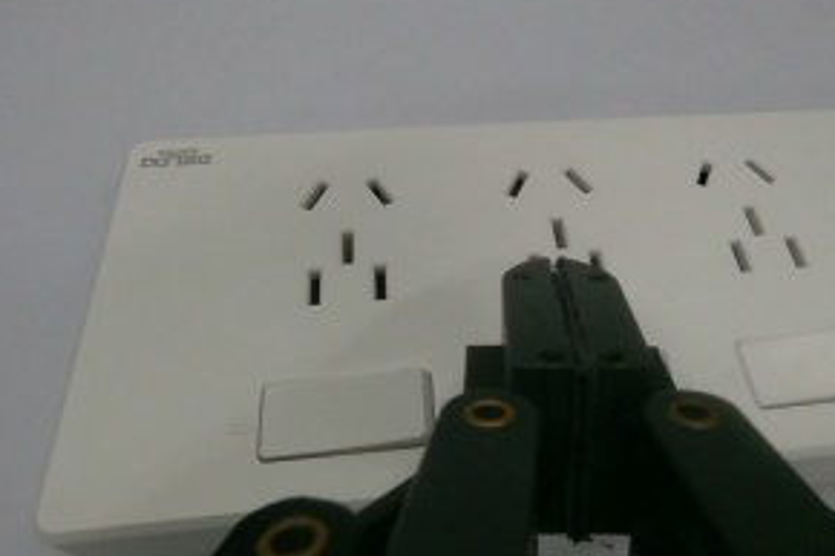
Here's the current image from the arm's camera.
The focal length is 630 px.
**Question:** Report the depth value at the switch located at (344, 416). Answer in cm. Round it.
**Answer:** 11

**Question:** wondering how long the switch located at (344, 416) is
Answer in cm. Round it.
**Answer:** 3

